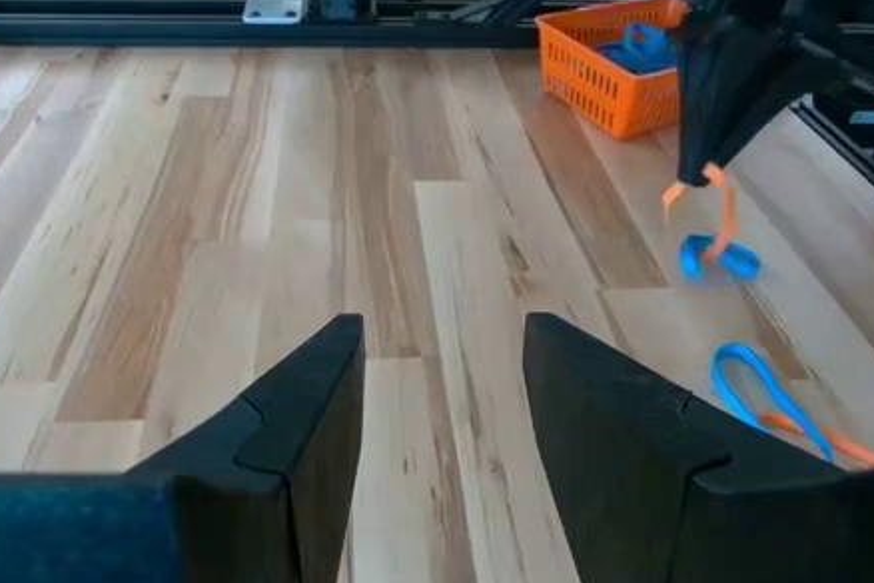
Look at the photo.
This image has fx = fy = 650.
the orange basket at (625, 100) lateral position vs fingertips: 5.8 inches to the right.
fingertips to the orange basket at (625, 100) along approach axis: 13.7 inches.
